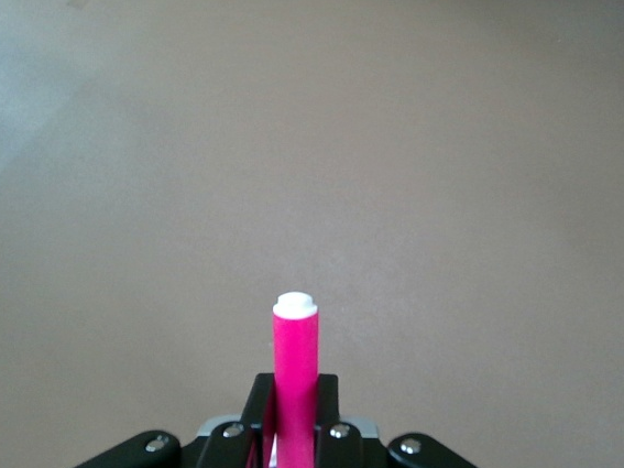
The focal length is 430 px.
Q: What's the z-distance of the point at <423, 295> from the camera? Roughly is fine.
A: roughly 31 cm
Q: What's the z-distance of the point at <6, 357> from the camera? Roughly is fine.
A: roughly 34 cm
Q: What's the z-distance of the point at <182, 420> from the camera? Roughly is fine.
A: roughly 30 cm
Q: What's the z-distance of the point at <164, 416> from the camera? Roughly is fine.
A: roughly 30 cm
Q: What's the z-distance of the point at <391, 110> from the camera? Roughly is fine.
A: roughly 38 cm
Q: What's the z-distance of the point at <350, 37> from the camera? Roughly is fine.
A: roughly 42 cm
